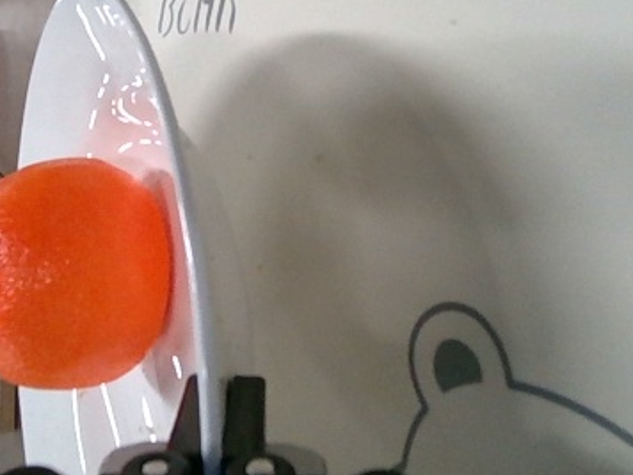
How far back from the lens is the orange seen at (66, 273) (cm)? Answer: Approx. 19.6 cm.
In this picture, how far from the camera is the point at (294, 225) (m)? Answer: Approx. 0.233 m.
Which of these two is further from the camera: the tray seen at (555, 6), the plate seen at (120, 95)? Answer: The plate.
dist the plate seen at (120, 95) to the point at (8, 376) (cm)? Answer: Approx. 9.6 cm.
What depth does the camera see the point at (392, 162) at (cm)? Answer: Approx. 19.2 cm.
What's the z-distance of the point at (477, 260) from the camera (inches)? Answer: Approx. 6.7 in.
